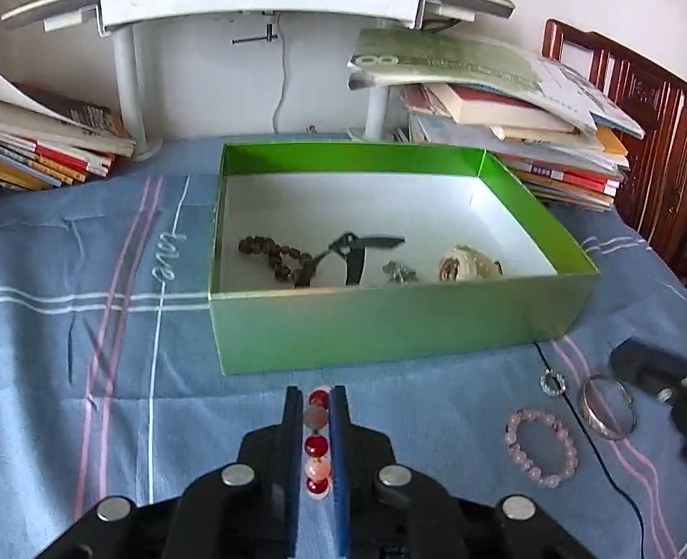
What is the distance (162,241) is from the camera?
1.139 feet

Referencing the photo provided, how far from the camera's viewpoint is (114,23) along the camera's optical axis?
0.22m

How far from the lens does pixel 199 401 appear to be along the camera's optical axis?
0.766ft

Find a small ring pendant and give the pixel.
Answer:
(552,383)

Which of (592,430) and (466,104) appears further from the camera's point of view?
(466,104)

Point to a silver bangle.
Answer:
(606, 407)

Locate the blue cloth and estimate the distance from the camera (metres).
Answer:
[6,390], 0.203 metres

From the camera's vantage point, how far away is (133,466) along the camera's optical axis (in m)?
0.19

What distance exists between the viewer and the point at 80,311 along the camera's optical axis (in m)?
0.27

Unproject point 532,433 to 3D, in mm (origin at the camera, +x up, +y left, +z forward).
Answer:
(-102, -130, 238)

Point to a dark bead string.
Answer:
(276, 260)

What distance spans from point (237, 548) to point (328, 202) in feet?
1.18

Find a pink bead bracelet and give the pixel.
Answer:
(541,446)

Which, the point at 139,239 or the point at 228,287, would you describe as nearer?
the point at 228,287

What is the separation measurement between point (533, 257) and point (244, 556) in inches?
13.66

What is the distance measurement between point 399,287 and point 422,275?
13.0 centimetres

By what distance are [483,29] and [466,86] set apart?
0.976 feet

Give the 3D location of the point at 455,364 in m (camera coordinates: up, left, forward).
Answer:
(-0.060, -0.081, 0.277)

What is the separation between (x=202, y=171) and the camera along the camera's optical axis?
461mm

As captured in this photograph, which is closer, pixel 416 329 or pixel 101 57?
pixel 416 329

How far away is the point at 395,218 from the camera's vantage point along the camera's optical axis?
15.62 inches

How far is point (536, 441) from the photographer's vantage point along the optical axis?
23.3 cm
